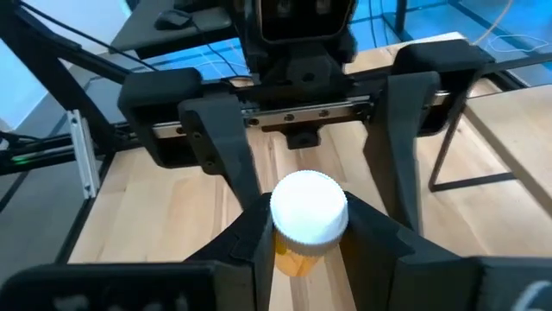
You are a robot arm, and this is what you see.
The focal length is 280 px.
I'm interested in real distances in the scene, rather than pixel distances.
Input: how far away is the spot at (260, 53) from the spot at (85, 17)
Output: about 3780 millimetres
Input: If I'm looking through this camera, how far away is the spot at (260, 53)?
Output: about 149 millimetres
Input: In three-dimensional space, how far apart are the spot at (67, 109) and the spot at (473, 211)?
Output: about 637 millimetres
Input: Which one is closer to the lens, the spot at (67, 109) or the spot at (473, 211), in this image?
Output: the spot at (473, 211)
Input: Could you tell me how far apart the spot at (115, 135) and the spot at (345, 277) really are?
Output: about 485 millimetres
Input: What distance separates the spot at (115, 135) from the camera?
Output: about 537 millimetres
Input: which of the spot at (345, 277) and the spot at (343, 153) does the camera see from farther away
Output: the spot at (343, 153)
